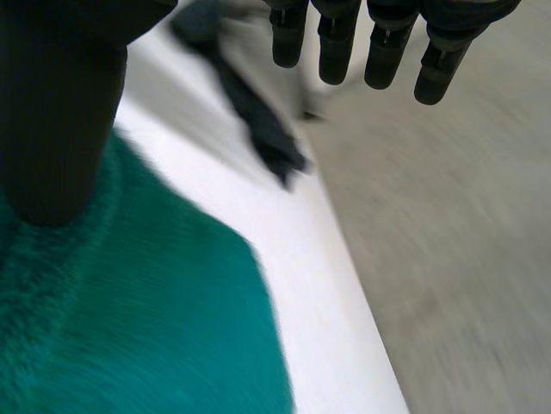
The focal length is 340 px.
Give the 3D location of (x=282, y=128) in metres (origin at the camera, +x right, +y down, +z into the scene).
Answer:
(0.015, -0.108, 0.483)

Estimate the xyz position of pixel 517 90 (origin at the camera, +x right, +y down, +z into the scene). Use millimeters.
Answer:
(482, -222, 660)

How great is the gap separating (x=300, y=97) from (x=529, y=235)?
1.520ft

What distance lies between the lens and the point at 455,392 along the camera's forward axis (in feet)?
1.82

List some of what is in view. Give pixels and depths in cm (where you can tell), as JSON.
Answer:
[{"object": "bare table", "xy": [300, 285]}, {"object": "wall", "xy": [448, 241], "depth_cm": 64.4}]

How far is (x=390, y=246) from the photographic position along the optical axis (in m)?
0.70

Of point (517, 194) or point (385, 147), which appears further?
point (385, 147)

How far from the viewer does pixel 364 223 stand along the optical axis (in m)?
0.75

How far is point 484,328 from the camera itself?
22.19 inches

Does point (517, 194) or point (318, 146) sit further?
point (318, 146)

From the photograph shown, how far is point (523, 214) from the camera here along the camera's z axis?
1.926 ft

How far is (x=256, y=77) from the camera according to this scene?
0.48m

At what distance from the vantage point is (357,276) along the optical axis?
0.71 meters

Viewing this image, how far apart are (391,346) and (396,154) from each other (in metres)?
0.40

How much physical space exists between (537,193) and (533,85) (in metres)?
0.22

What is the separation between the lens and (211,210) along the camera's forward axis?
34.7 cm

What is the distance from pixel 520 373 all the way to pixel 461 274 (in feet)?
0.55
